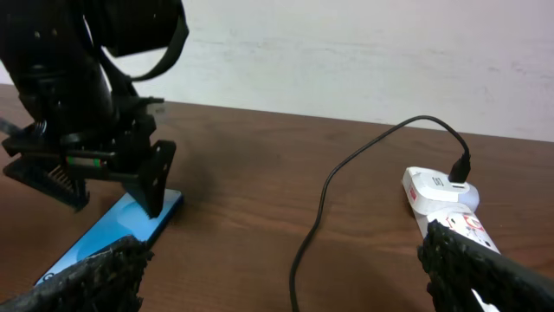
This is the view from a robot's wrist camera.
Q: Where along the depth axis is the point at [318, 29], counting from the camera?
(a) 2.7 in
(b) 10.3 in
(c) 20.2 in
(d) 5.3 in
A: (c) 20.2 in
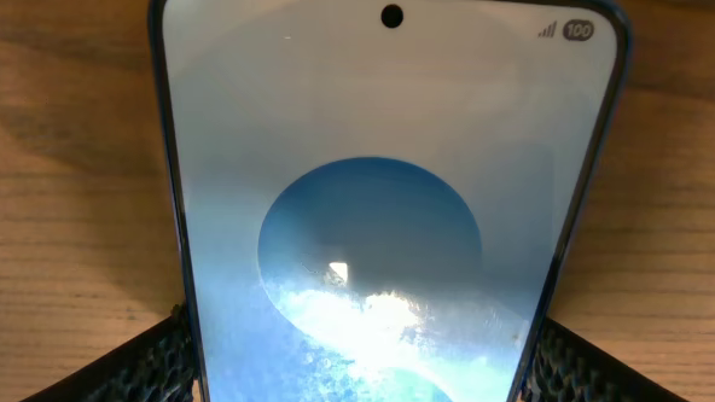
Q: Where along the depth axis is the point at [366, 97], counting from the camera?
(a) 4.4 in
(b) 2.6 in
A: (b) 2.6 in
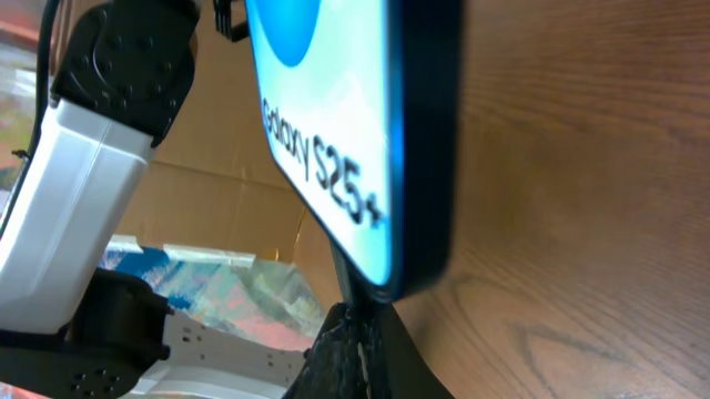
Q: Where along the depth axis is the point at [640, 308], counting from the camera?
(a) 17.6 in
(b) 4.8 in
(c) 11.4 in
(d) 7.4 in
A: (c) 11.4 in
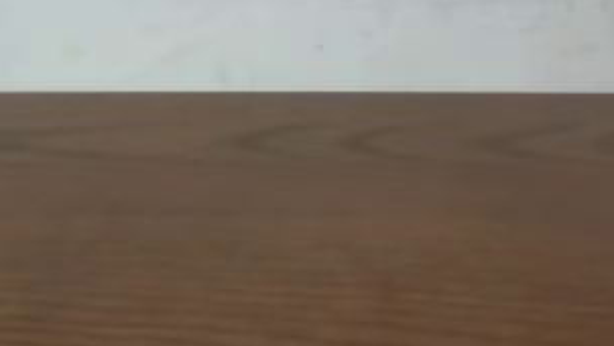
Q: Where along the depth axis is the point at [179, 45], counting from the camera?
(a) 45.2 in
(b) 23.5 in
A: (b) 23.5 in
